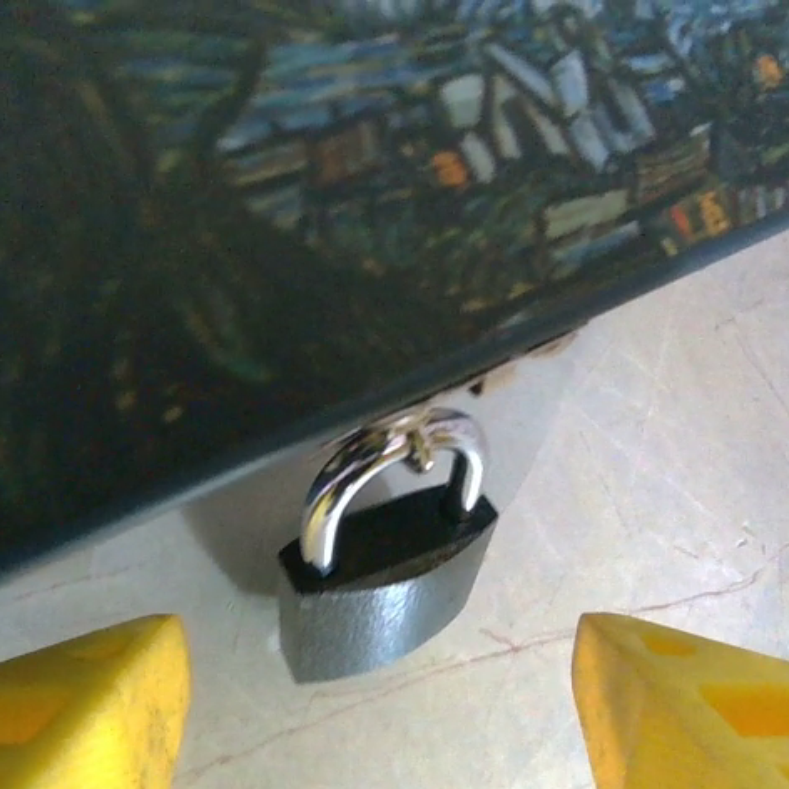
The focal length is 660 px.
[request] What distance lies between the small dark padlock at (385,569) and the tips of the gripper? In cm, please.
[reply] Estimated at 1.4 centimeters.
